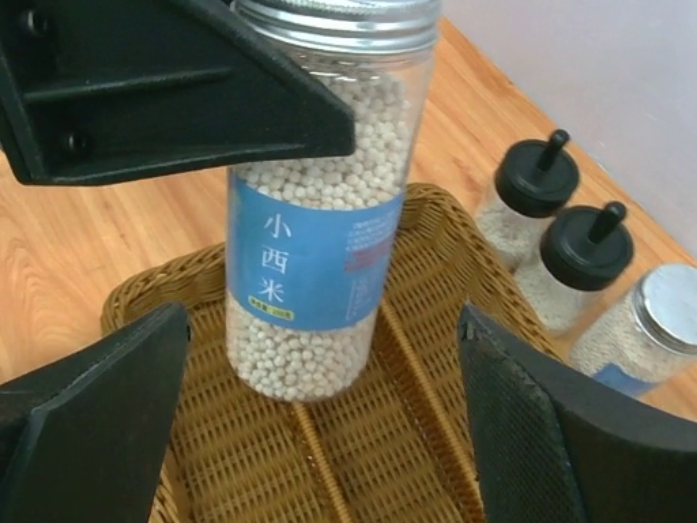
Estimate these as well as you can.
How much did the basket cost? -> The photo doesn't show what the basket cost, so I can't tell.
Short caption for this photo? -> Gripper and jar above a basket
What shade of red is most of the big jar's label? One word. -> Blue
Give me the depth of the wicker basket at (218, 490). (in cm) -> I'd estimate 40.8 centimeters.
